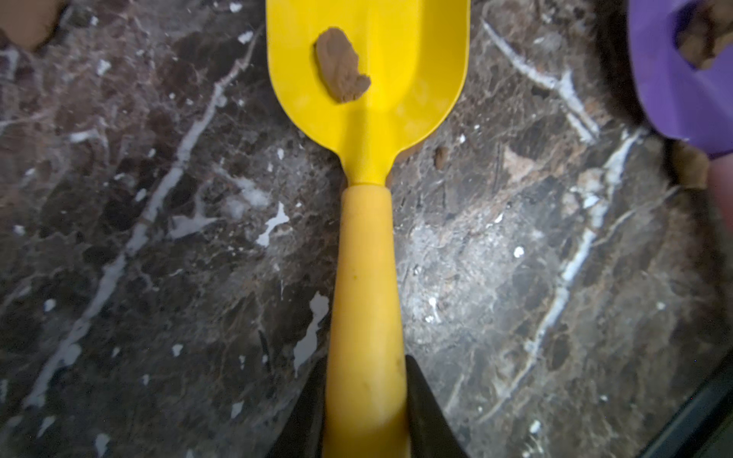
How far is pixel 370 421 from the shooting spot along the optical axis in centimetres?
6.3

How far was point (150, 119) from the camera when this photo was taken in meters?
0.108

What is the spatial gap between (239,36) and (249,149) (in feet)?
0.151

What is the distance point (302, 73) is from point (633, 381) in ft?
0.617

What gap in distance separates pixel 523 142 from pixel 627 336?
94 millimetres

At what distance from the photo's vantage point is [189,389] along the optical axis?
4.18 inches

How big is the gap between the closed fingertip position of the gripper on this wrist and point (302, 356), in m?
0.028

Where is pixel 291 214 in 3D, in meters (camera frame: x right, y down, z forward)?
(-0.029, -0.003, 0.110)

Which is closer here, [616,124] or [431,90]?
[431,90]

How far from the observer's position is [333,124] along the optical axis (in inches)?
3.87

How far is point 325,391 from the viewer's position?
75mm

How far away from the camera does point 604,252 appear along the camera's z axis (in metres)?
0.116

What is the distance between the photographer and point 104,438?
0.342 ft

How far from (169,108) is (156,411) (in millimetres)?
118

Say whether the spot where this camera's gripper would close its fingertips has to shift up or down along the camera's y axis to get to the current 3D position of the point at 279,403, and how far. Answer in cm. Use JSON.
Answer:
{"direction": "down", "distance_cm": 2.1}

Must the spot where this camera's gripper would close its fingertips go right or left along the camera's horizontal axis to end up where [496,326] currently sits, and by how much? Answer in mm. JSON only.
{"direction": "right", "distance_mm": 60}

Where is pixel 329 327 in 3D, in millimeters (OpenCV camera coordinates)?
(-13, 42, 109)

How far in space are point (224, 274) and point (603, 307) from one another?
0.168 m

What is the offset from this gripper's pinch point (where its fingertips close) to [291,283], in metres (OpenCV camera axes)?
(-0.029, -0.026, 0.014)

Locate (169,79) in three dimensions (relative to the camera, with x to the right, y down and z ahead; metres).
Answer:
(-0.081, -0.057, 0.109)

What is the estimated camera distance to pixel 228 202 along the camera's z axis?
10.9 centimetres

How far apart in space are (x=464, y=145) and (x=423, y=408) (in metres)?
0.096

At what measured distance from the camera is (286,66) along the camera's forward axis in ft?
0.303
